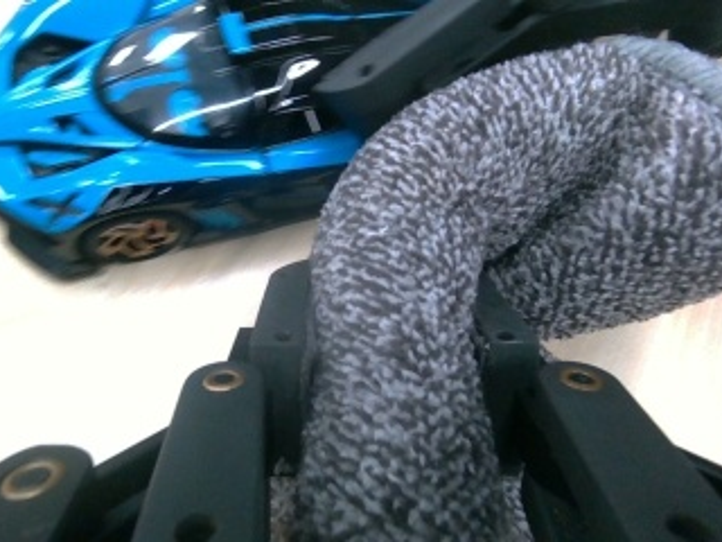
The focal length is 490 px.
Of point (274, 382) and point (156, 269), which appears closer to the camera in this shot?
point (274, 382)

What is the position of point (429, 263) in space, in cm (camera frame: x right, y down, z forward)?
(1.0, -0.1, 7.2)

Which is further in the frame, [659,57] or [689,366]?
[689,366]

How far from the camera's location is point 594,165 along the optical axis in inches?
3.26

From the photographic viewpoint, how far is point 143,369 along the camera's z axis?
107mm

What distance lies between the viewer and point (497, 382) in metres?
0.07

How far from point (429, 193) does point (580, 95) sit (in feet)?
0.09

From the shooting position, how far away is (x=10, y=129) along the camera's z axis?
0.329ft

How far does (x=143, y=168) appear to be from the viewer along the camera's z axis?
99 millimetres

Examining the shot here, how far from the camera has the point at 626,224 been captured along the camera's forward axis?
7.8cm

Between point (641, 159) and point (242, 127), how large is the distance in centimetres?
7.7

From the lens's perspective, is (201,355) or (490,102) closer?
(490,102)

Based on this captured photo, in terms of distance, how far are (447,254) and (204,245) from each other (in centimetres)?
7.2

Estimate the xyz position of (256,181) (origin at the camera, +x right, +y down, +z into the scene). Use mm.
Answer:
(-23, -20, 108)

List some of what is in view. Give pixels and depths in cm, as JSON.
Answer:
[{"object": "grey fluffy cloth", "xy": [549, 193], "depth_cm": 8.4}, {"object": "car", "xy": [165, 125], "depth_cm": 10.5}]

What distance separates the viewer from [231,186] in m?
0.11

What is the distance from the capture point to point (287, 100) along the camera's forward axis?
0.11 meters

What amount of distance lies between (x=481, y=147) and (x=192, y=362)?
78mm
